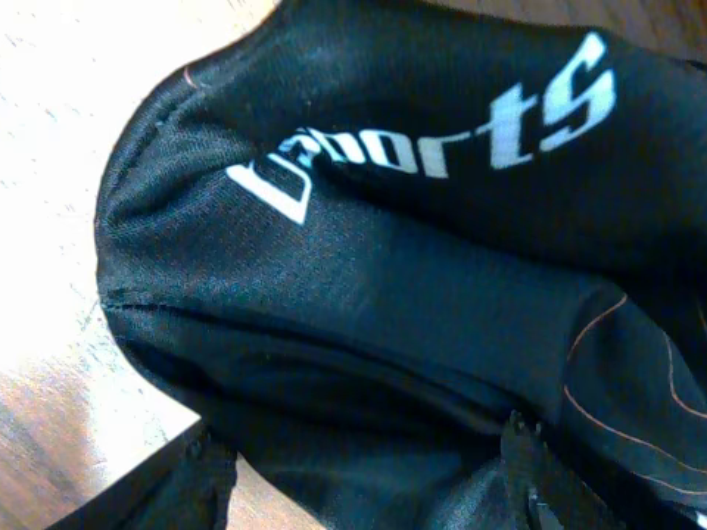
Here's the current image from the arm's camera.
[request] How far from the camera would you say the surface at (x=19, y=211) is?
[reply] Roughly 7.9 cm
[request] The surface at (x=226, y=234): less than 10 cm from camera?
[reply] Yes
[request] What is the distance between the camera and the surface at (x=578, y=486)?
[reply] Roughly 6.3 cm
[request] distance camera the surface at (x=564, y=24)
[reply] Roughly 7.8 cm
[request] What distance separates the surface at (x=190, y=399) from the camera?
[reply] Roughly 8.7 cm
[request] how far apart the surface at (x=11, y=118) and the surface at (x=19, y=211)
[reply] Roughly 1.5 cm
